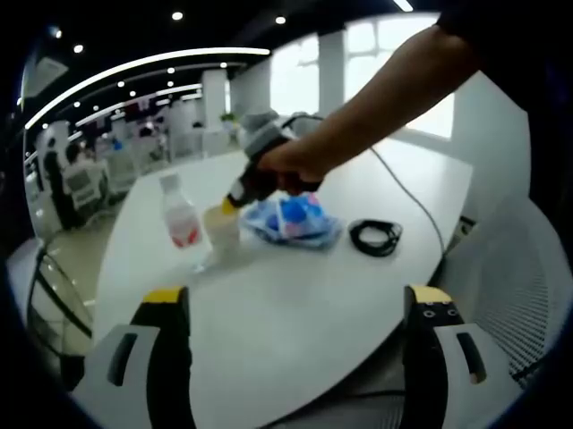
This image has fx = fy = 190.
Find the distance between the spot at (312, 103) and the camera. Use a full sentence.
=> From the viewpoint of this photo, the spot at (312, 103) is 129.9 inches away.
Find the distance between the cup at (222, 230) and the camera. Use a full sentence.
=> From the viewpoint of this photo, the cup at (222, 230) is 11.9 inches away.
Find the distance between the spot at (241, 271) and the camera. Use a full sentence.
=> From the viewpoint of this photo, the spot at (241, 271) is 11.9 inches away.
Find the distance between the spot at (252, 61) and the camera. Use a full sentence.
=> From the viewpoint of this photo, the spot at (252, 61) is 161.4 inches away.
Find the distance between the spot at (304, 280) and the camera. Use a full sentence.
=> From the viewpoint of this photo, the spot at (304, 280) is 11.4 inches away.
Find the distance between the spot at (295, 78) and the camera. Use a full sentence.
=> From the viewpoint of this photo, the spot at (295, 78) is 132.5 inches away.
